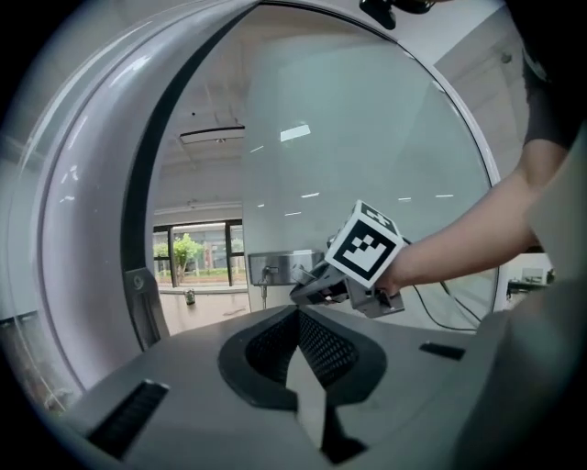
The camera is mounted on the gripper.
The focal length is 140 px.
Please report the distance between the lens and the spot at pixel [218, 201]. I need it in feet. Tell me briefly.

9.0 feet from the camera.

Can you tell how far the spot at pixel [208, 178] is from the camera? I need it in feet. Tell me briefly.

9.9 feet.

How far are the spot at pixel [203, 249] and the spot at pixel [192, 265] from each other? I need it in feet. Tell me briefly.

roughly 1.9 feet

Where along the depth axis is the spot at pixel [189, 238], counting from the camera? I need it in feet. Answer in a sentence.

Its depth is about 10.7 feet.

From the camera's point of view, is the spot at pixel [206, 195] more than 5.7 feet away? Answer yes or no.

yes

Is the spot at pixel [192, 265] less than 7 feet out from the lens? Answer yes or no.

no

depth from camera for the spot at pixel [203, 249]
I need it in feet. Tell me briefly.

10.9 feet.

